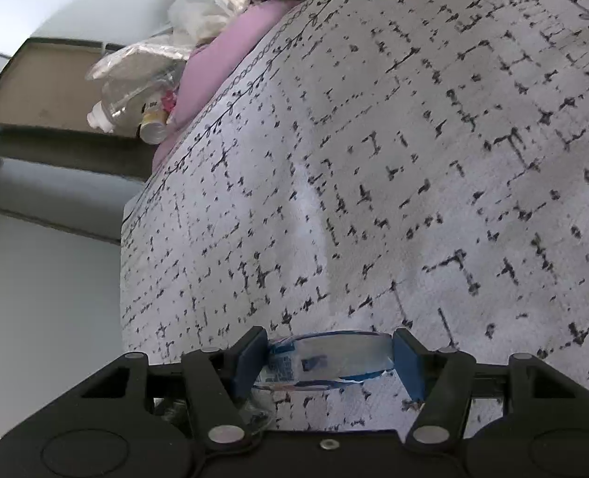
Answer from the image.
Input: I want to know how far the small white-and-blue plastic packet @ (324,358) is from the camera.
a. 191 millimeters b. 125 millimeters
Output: b
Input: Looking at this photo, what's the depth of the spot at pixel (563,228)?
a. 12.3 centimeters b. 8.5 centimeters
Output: a
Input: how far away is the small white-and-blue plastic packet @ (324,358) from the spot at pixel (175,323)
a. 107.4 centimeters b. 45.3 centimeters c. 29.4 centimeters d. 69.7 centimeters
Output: c
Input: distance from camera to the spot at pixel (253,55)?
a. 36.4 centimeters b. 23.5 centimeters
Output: a
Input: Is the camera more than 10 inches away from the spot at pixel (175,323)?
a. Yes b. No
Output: a
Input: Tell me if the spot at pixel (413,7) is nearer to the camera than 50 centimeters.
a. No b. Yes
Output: b
